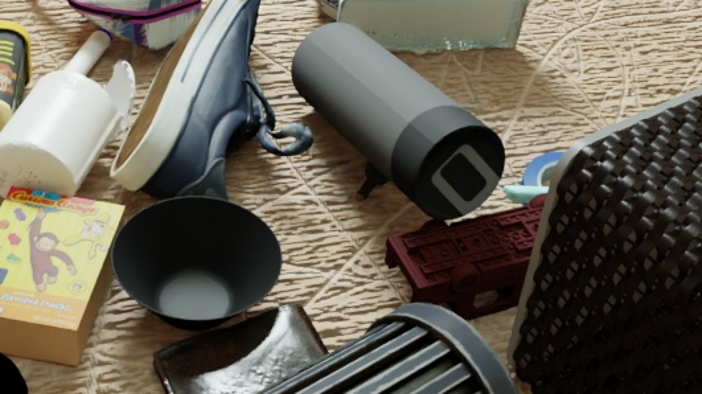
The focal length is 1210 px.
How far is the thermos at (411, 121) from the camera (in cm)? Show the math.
Edge pixels: (294, 53), (487, 200)
Actual size across the view ~ 20.2 cm
Size in the image = sqrt((487 - 294)**2 + (200 - 53)**2) = 243 px
Distance = focal length * actual size / size in the image = 1210 * 20.2 / 243 = 100.6 cm
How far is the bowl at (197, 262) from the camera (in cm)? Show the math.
Edge pixels: (111, 262), (282, 262)
Actual size across the view ~ 12.7 cm
Size in the image = 282 - 111 = 171 px
Distance = focal length * actual size / size in the image = 1210 * 12.7 / 171 = 89.9 cm
